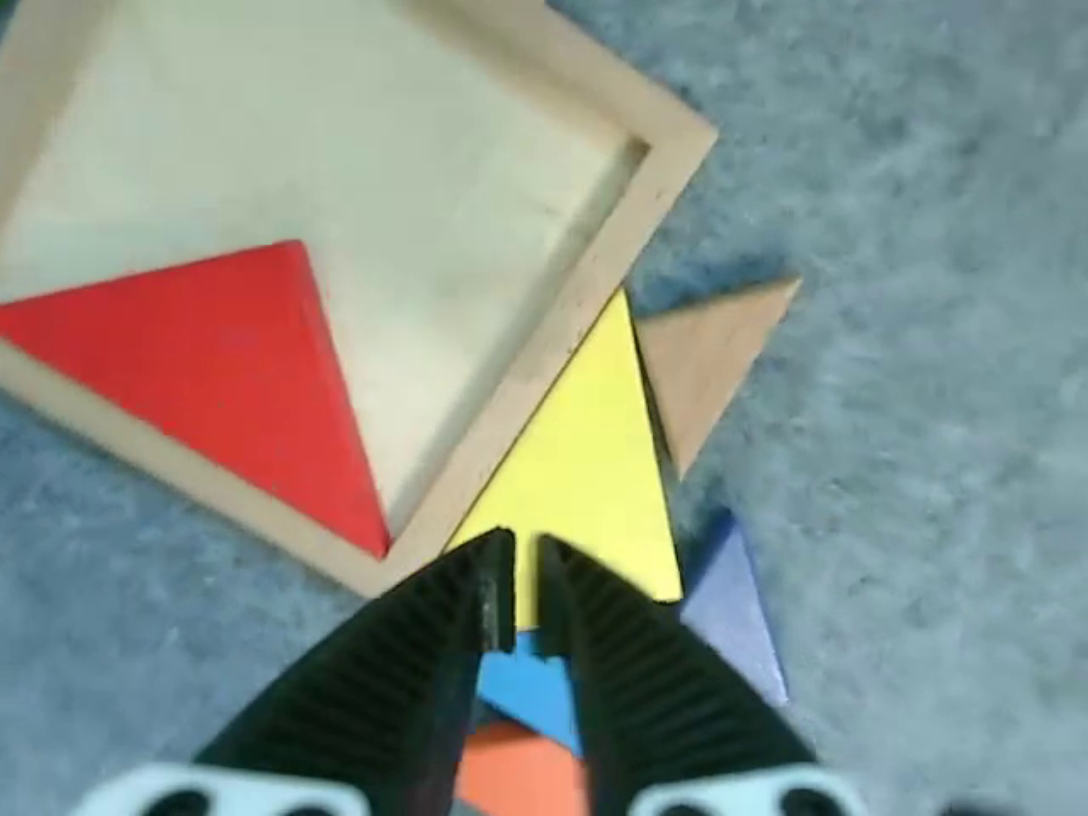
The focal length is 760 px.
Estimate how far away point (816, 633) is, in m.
0.18
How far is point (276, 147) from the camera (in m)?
0.15
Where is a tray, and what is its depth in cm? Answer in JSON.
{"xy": [663, 162], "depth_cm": 14.8}
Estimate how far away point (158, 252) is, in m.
0.16
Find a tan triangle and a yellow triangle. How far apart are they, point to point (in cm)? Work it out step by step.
Tan triangle: at (706, 349), depth ≈ 15.6 cm
Yellow triangle: at (578, 478), depth ≈ 16.2 cm
Gap across the image ≈ 3.7 cm
Depth gap = 16.2 − 15.6 = 0.6 cm
Distance = √(gap across the image² + depth gap²) = √(3.7² + 0.6²) = 3.7 cm
